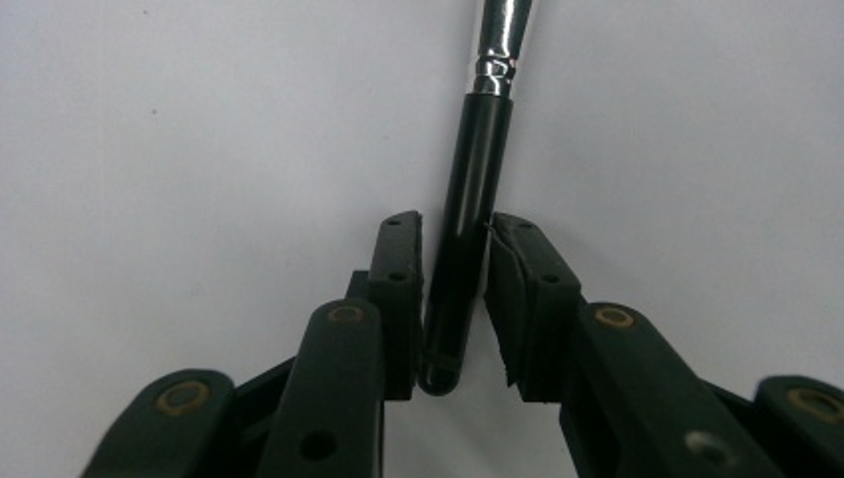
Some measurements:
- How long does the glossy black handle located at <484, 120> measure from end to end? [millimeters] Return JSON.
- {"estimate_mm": 63}
